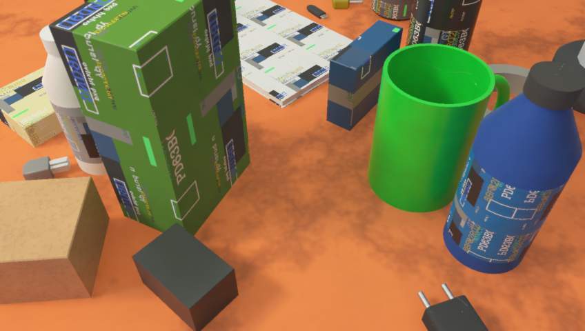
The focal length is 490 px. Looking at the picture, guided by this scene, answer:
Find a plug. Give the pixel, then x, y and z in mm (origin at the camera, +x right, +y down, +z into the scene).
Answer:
(316,12), at (32, -200, 637)

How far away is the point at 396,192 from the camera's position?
40.1cm

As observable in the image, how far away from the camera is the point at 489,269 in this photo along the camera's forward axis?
0.364m

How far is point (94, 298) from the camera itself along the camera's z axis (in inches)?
13.99

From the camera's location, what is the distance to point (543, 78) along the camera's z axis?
27.6 centimetres

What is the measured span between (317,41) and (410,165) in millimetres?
263

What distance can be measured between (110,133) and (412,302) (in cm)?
24.3

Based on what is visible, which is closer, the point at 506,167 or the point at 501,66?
the point at 506,167

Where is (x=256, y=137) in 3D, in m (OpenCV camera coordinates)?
(-0.035, -0.027, 0.477)

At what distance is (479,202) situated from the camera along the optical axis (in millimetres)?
329

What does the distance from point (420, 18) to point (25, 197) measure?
0.391m

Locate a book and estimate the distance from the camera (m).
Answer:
(283, 50), 0.569 m

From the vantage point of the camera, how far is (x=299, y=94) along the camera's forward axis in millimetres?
521

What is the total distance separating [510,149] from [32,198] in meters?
0.327

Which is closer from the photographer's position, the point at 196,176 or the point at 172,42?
the point at 172,42

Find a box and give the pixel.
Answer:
(161, 102)

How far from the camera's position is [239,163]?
42.9 cm

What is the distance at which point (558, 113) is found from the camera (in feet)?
0.920

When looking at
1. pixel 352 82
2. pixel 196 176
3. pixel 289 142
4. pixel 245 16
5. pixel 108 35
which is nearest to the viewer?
pixel 108 35

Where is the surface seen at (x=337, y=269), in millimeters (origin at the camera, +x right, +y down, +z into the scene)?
(34, 79, 371)
